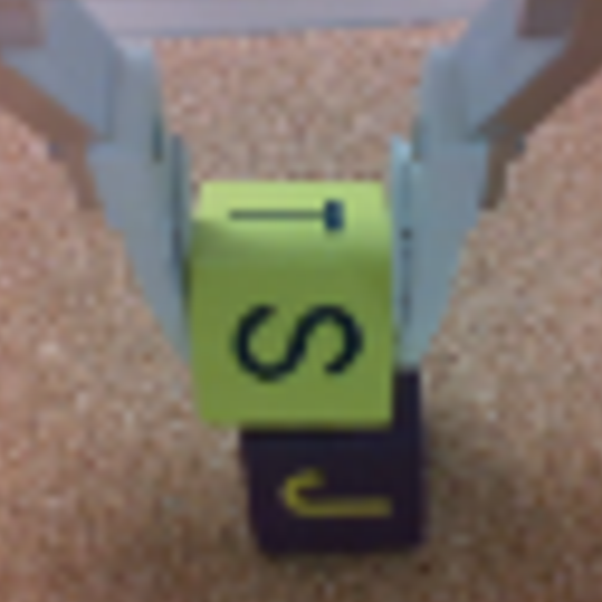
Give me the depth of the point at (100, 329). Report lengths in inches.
roughly 10.6 in
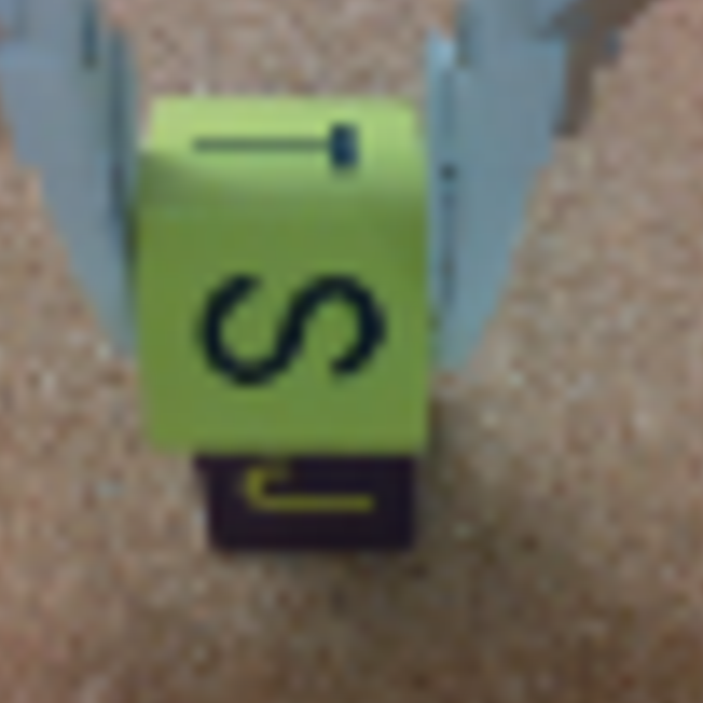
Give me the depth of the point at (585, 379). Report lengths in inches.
roughly 11.0 in
